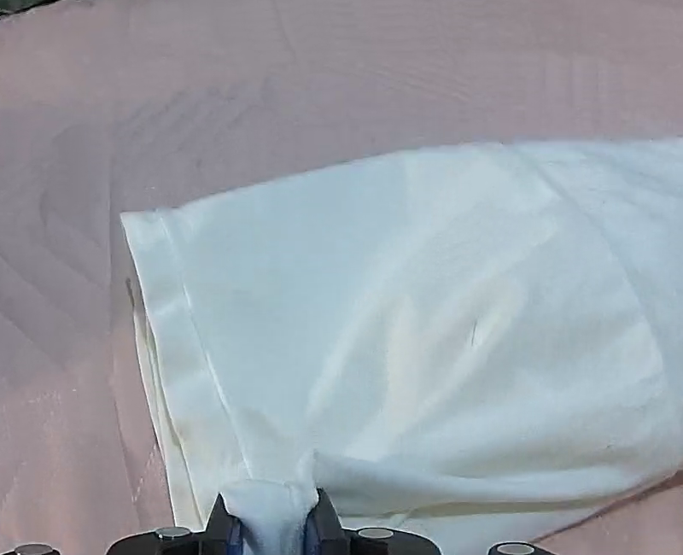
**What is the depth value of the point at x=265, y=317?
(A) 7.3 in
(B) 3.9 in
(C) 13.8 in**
A

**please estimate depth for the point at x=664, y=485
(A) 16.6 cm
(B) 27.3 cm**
A

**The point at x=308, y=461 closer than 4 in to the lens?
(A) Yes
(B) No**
B

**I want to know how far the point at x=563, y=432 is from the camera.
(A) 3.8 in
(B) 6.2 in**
B

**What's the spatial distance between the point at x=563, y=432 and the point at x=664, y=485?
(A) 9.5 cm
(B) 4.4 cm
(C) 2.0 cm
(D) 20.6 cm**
B

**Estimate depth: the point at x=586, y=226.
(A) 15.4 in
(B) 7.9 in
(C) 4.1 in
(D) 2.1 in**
B

